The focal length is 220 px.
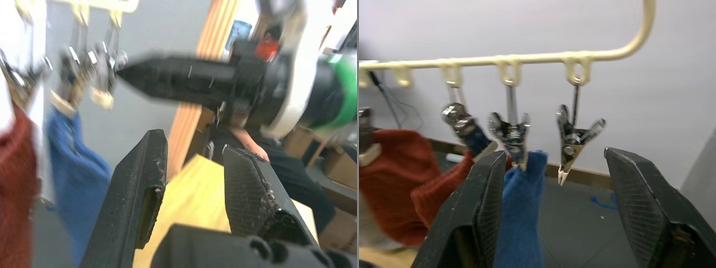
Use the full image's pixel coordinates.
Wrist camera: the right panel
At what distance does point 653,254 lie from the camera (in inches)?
2.57

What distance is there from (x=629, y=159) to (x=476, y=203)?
0.058m

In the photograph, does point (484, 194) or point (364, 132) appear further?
point (364, 132)

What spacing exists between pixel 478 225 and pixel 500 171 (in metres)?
0.030

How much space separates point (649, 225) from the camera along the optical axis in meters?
0.067

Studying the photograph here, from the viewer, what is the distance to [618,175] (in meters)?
0.093

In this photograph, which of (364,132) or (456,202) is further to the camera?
(364,132)

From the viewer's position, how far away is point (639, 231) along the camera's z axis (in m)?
0.072

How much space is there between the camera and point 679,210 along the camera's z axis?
0.062m

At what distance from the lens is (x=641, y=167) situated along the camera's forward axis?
0.256 feet

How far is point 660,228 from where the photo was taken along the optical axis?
0.204ft

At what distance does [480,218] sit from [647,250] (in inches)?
2.09

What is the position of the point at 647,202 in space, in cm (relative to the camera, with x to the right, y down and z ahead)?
(3.4, 2.2, 6.8)

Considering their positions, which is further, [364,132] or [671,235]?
[364,132]

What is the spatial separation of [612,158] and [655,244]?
4.1 centimetres

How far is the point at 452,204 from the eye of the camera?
65 mm

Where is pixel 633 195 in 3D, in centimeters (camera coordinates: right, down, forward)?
(3.4, 2.2, 7.8)
